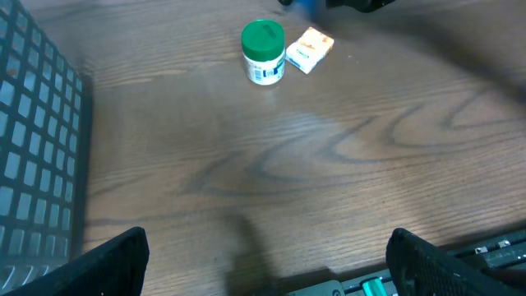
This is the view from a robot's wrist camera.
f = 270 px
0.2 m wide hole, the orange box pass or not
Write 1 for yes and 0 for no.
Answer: 1
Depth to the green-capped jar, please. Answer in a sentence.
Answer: The photo places the green-capped jar at a depth of 0.382 m.
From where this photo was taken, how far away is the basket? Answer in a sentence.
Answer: Along the camera's viewing axis, the basket is 0.292 m out.
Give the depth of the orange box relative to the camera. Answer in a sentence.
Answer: Seen from the camera, the orange box lies at a depth of 0.452 m.
